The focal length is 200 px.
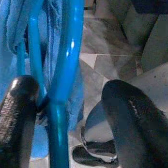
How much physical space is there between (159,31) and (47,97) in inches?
35.42

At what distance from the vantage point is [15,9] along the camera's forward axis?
0.154 m

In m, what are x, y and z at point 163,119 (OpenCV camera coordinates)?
(0.026, 0.012, 0.070)

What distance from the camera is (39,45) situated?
147 mm

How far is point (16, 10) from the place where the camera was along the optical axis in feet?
0.508

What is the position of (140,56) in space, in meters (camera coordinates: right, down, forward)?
(0.317, -0.161, 1.159)

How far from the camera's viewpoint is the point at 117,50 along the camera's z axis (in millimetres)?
1148

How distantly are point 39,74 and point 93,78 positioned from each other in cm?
87.5

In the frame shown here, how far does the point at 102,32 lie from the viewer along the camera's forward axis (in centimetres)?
120.2

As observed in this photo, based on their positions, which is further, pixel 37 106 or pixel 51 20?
pixel 51 20

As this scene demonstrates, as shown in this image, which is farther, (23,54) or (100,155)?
(100,155)

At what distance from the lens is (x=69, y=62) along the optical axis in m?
0.083

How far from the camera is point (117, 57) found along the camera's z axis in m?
1.119

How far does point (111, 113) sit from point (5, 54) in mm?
132

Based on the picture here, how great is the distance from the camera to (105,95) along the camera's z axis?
3.99 inches

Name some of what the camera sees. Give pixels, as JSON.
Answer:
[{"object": "hanger", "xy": [65, 31]}]

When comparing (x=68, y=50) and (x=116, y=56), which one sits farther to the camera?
(x=116, y=56)

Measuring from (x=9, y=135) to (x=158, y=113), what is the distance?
5.1cm
